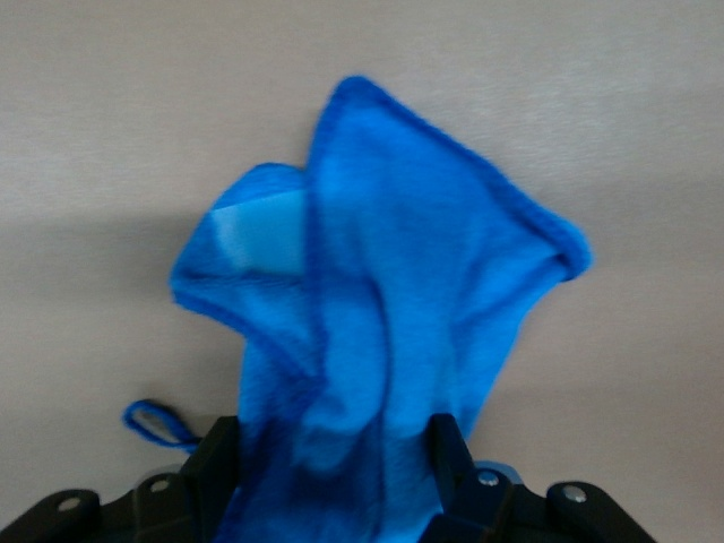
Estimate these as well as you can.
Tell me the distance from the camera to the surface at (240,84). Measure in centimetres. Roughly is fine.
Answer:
14 centimetres
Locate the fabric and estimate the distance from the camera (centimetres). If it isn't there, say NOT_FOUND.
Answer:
(373,283), 13 centimetres
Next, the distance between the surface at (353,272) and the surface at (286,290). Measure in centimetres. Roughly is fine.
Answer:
2 centimetres
